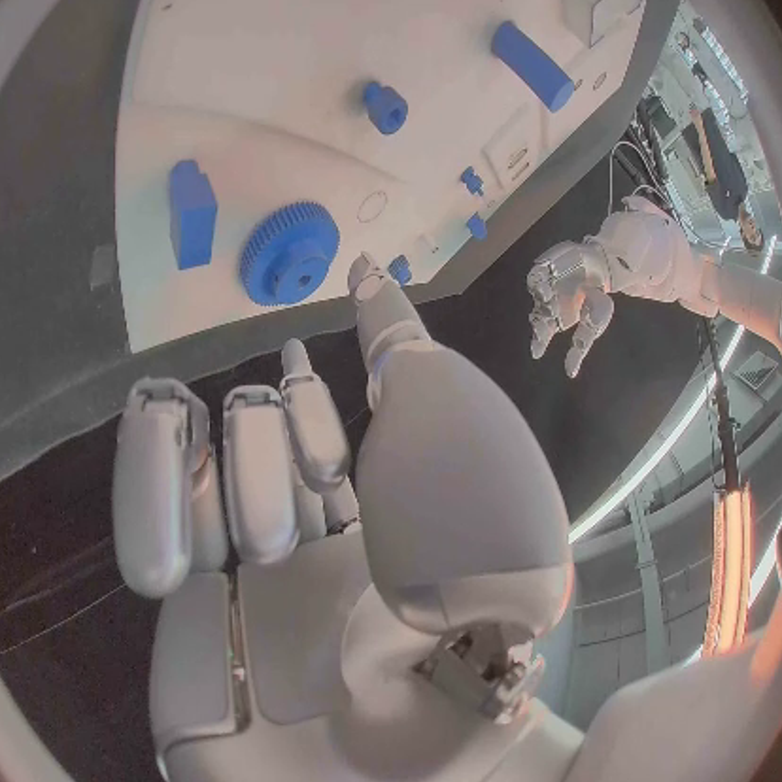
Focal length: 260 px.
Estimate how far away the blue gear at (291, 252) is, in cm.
13.0
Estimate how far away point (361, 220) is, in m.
0.167
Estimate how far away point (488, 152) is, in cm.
16.7
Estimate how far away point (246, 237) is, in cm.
11.4
